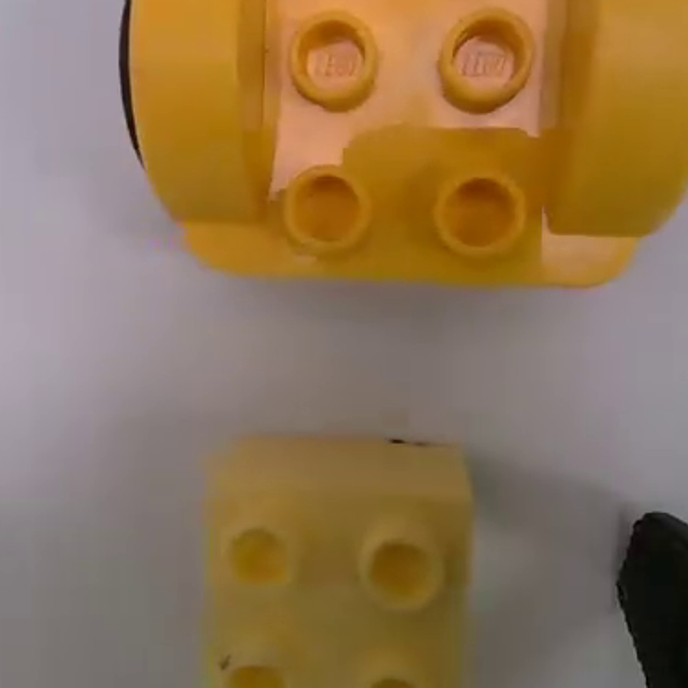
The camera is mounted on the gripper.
| the block at (340,539) from gripper fingertips | 1.3 centimeters |
